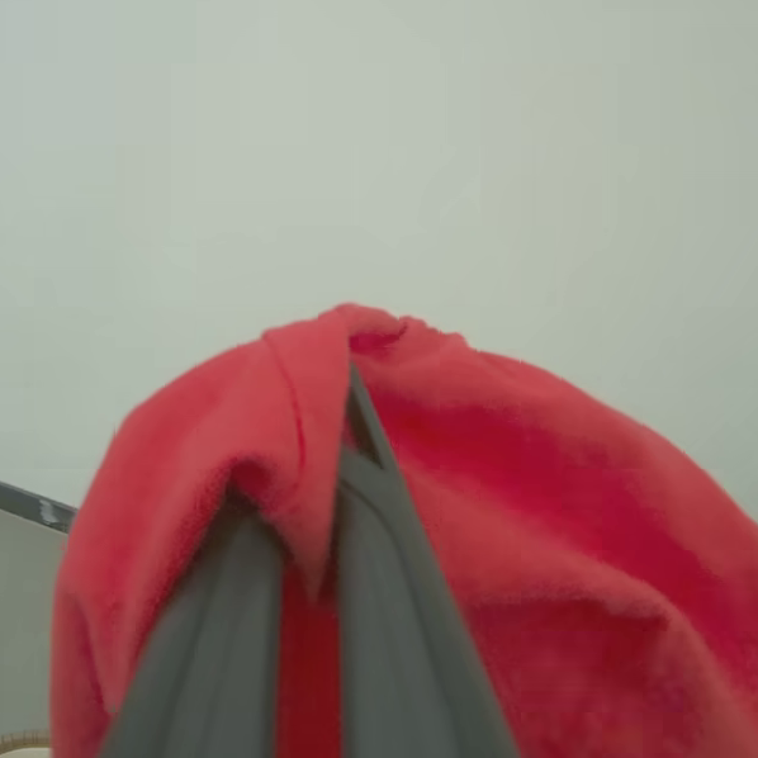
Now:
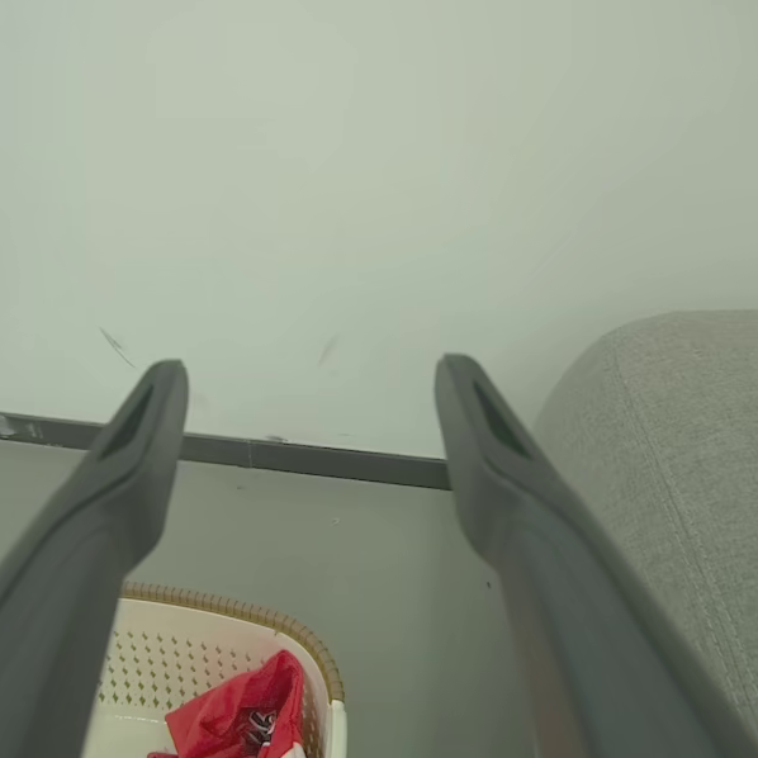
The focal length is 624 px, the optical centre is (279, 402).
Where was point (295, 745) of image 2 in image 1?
out of view
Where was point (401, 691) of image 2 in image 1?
out of view
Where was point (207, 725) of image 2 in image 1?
out of view
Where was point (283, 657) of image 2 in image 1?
out of view
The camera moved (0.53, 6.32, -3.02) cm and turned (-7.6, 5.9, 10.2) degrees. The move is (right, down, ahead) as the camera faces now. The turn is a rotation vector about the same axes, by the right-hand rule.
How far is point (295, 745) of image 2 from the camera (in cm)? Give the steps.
In image 1: out of view, so can't triangulate
Depth ≈ 42.9 cm
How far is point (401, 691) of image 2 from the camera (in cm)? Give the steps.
In image 1: out of view, so can't triangulate
Depth ≈ 55.9 cm
